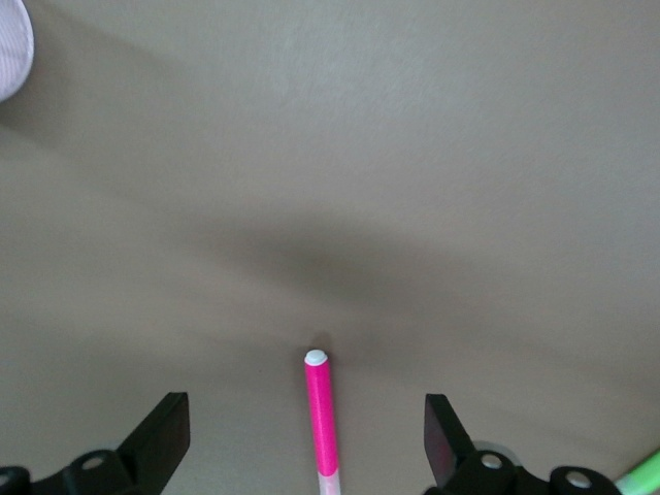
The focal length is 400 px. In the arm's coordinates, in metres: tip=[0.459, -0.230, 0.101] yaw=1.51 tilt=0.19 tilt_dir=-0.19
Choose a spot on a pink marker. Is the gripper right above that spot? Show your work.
Pink marker: pixel (317, 366)
Where the gripper would land: (321, 300)
Error right in the image ≈ -0.004 m
Error up in the image ≈ -0.043 m
Image right, in the arm's axes = (cos(yaw), sin(yaw)) = (cos(1.51), sin(1.51)) = (0.061, 0.998)
Image up, in the arm's axes = (-sin(yaw), cos(yaw)) = (-0.998, 0.061)
Move = error right × image right + error up × image up = -0.004 × (0.061, 0.998) + (-0.043) × (-0.998, 0.061) = (0.043, -0.007) m
New position = tip + move = (0.459, -0.230) + (0.043, -0.007) = (0.502, -0.237) m
Length of the move = √(0.043² + (-0.007)²) = 0.044 m
Lined up (within 0.02 m)? 0.044 ≥ 0.02, so no
